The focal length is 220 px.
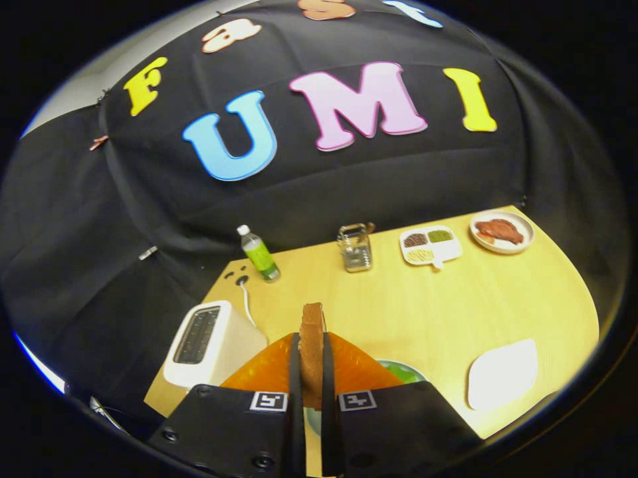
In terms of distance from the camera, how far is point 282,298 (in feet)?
1.877

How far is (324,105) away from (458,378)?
0.794 m

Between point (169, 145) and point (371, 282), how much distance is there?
0.887m

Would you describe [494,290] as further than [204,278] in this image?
No

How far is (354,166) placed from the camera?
0.628 metres

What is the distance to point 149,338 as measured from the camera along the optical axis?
62.6 centimetres

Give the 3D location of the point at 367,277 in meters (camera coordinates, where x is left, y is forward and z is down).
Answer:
(-0.127, 0.546, 0.114)

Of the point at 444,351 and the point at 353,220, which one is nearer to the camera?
the point at 444,351

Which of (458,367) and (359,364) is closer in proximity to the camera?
(359,364)

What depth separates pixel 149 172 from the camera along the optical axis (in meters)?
0.672

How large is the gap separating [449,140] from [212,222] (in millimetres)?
921

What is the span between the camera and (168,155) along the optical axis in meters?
0.635

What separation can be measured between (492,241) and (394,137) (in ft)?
1.422

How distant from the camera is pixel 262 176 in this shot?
26.59 inches

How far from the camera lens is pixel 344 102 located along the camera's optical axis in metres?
0.508

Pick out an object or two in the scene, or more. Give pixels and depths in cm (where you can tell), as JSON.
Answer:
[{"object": "green bottle", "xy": [258, 254], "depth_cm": 61.9}, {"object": "wooden table", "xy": [427, 306], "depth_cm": 39.8}, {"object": "white tray", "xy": [502, 374]}, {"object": "white cord", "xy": [246, 299]}, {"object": "pale plate", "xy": [314, 419]}, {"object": "white toaster", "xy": [209, 344], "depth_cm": 26.0}]

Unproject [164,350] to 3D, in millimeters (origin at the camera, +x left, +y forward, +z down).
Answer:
(695, 667, 567)

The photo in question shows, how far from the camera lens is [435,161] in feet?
1.897
